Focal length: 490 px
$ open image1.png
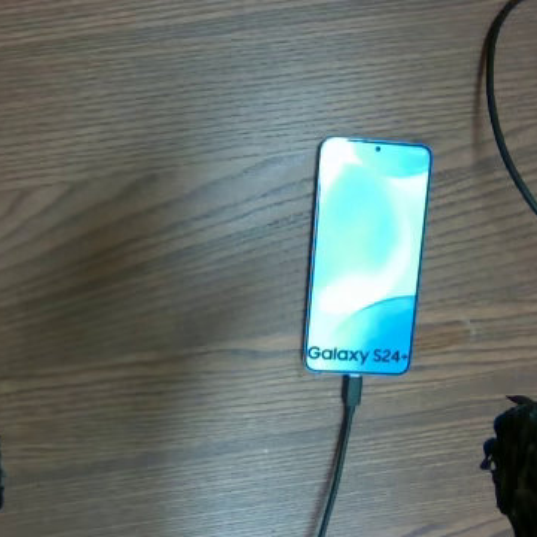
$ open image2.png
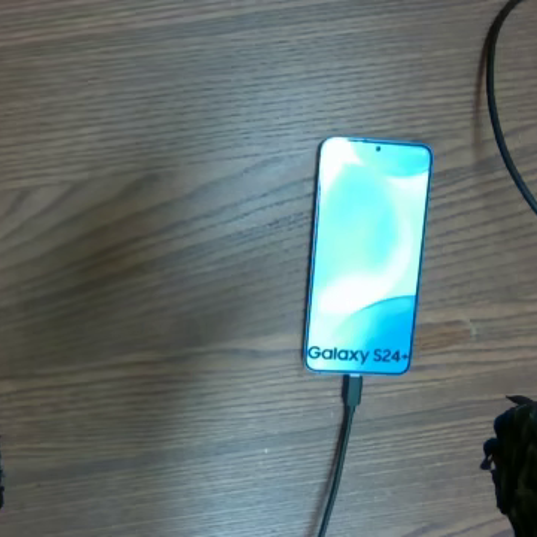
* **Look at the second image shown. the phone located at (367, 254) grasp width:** 74mm
